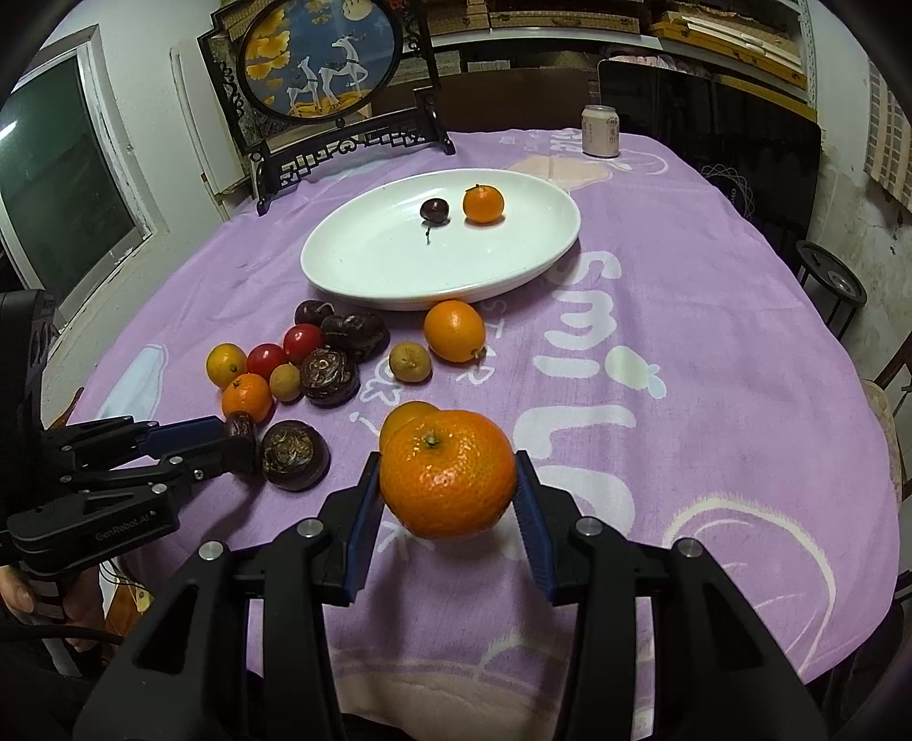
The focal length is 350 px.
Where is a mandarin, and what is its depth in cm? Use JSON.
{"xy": [447, 473], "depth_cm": 9.6}
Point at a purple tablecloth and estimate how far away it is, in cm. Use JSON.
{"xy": [712, 399], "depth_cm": 16.4}
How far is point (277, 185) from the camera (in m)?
0.574
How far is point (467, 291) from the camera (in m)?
0.212
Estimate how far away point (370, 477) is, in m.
0.103
